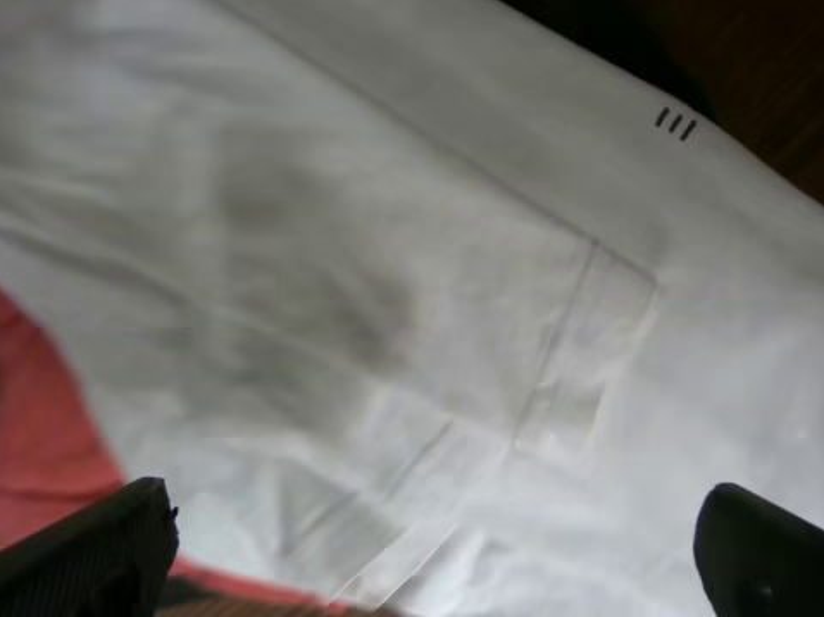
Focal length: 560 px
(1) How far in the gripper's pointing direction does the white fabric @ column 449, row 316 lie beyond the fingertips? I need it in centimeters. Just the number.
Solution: 10.3
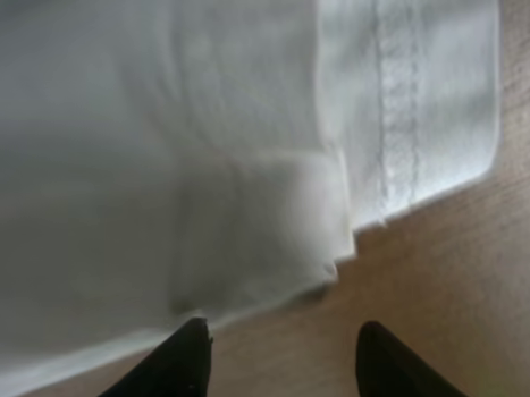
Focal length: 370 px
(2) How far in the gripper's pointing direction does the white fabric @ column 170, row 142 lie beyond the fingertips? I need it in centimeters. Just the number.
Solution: 0.7
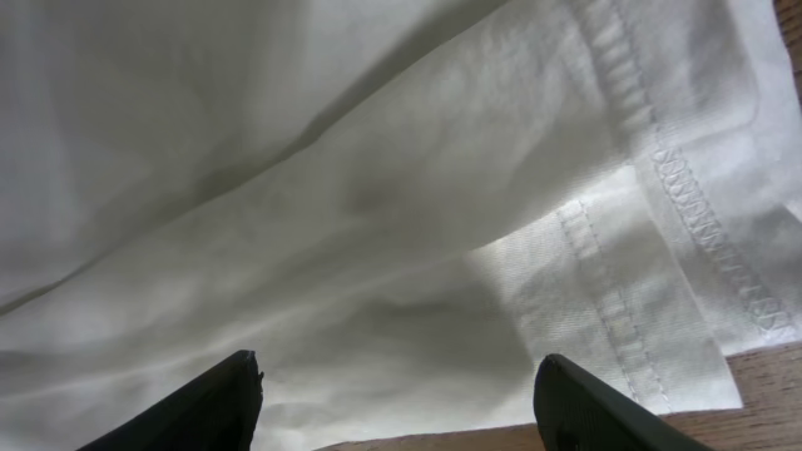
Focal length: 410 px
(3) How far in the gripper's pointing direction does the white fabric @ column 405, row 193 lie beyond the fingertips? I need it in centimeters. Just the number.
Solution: 4.8
